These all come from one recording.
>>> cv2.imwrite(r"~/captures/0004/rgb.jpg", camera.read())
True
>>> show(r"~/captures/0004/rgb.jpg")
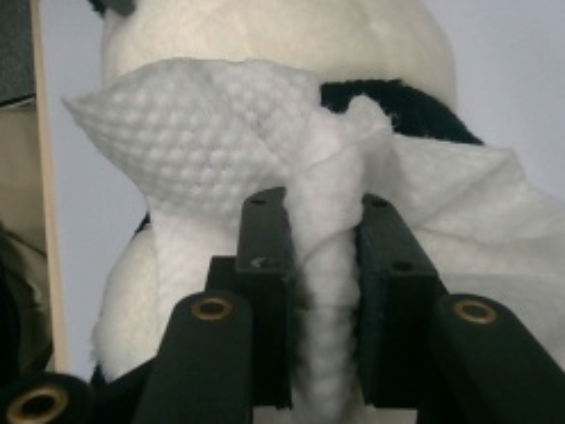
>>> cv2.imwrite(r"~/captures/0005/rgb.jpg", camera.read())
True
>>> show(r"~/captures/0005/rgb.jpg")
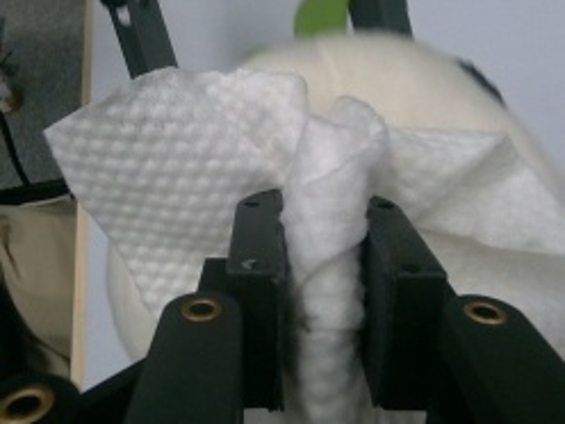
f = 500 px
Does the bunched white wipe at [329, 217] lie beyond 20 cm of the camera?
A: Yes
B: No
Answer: B: No
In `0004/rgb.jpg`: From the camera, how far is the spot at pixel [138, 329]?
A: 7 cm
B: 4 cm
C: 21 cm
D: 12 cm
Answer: D: 12 cm
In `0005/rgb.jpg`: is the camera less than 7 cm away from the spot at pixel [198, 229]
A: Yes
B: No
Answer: B: No
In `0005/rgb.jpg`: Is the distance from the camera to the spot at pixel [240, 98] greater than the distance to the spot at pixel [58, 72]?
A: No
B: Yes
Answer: A: No
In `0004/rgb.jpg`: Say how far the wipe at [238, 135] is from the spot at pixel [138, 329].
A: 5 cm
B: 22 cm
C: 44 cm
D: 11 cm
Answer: A: 5 cm
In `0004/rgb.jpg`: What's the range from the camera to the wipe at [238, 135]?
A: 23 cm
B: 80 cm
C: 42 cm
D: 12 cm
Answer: D: 12 cm
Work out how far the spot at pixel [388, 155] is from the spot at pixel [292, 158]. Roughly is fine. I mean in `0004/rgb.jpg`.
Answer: 2 cm.
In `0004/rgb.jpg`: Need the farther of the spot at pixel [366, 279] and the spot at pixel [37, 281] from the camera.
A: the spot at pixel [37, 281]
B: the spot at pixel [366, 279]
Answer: A: the spot at pixel [37, 281]
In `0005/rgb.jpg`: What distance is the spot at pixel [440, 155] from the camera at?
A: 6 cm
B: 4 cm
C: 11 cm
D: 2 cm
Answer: C: 11 cm
